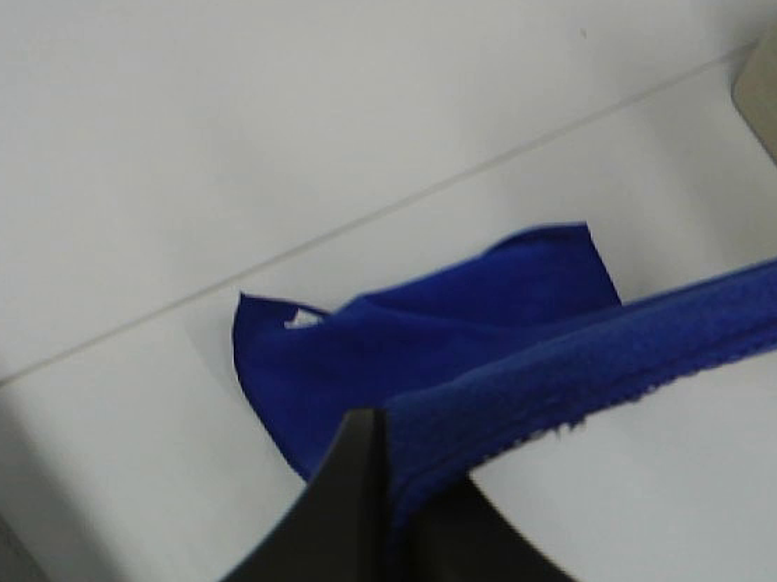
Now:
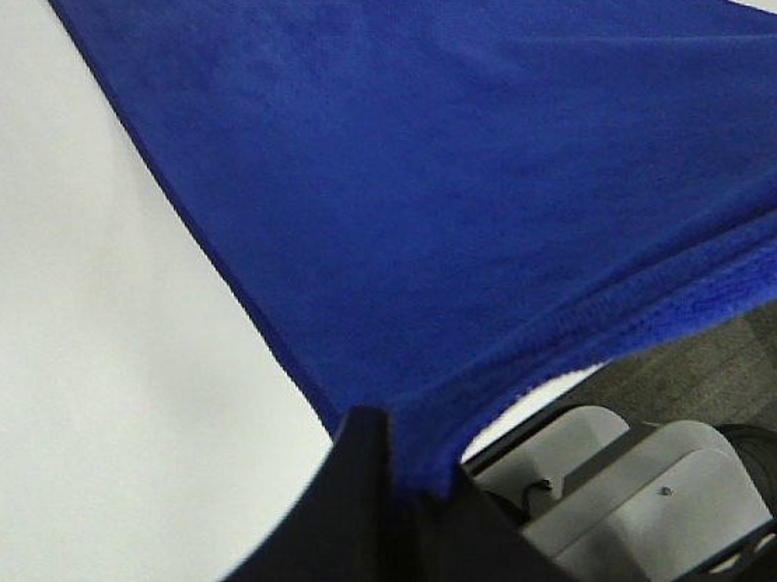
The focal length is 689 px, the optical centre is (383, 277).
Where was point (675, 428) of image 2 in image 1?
out of view
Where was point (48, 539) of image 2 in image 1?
out of view
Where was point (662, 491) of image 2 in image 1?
out of view
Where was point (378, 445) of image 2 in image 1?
on the gripper
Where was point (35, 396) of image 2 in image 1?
out of view
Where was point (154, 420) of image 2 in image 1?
out of view
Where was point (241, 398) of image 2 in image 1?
out of view
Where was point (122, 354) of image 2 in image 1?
out of view
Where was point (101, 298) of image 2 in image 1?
out of view
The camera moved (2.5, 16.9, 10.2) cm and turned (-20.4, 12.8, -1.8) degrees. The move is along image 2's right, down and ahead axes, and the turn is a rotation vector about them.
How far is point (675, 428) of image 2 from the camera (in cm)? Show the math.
Same point in image 1: out of view, so can't triangulate
Depth ≈ 67.9 cm
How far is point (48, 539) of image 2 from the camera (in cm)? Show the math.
Same point in image 1: out of view, so can't triangulate
Depth ≈ 36.6 cm
